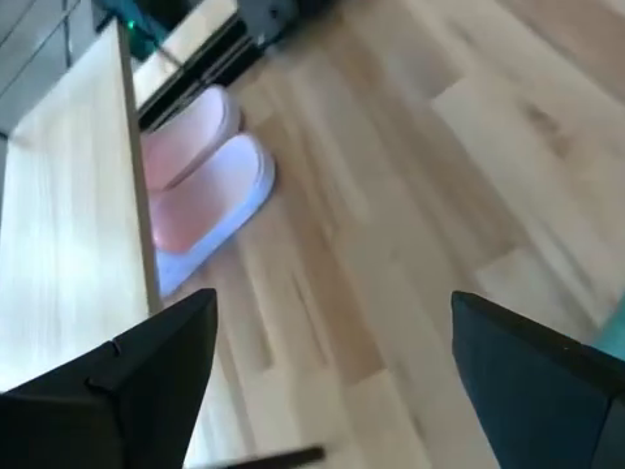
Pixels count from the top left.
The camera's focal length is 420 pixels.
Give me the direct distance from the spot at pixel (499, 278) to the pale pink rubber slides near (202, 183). 29.6 centimeters
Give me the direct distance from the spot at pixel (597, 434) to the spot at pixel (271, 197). 37.3 centimeters
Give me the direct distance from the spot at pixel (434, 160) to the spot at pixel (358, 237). 8.6 centimeters
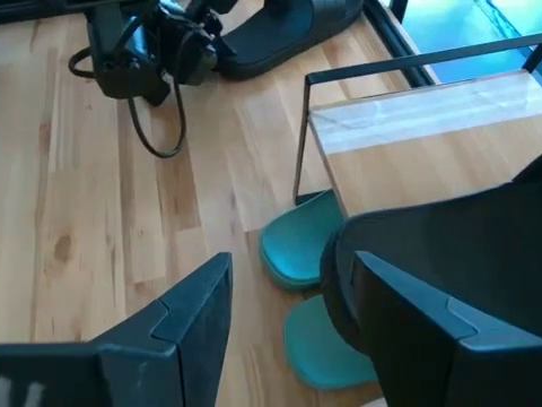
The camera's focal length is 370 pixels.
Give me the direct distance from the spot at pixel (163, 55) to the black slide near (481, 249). 31.8 centimeters
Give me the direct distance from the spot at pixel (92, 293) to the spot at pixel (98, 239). 6.2 centimeters
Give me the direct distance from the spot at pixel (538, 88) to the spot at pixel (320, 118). 19.3 centimeters
